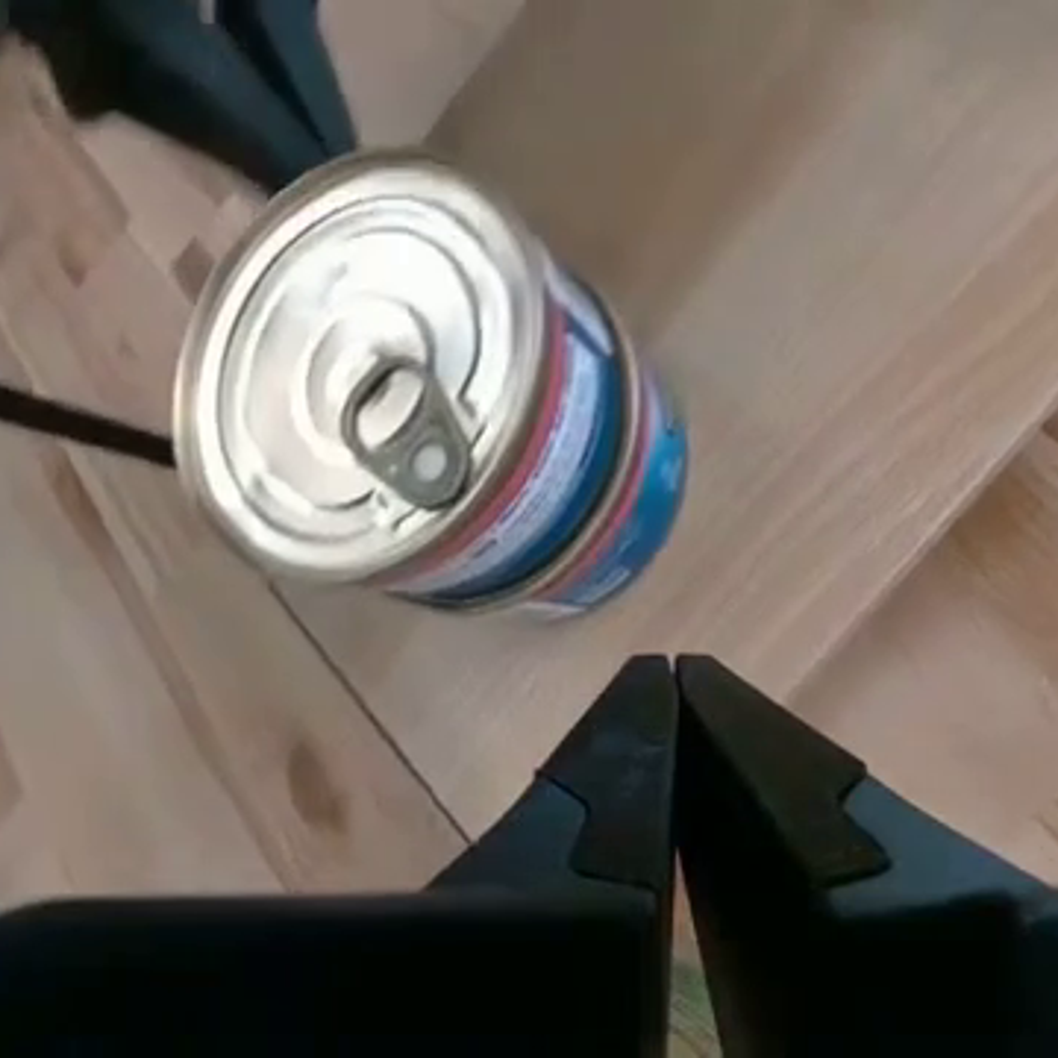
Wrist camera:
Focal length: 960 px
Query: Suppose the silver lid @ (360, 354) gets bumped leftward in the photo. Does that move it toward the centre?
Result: no
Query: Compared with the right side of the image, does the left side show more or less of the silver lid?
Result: more
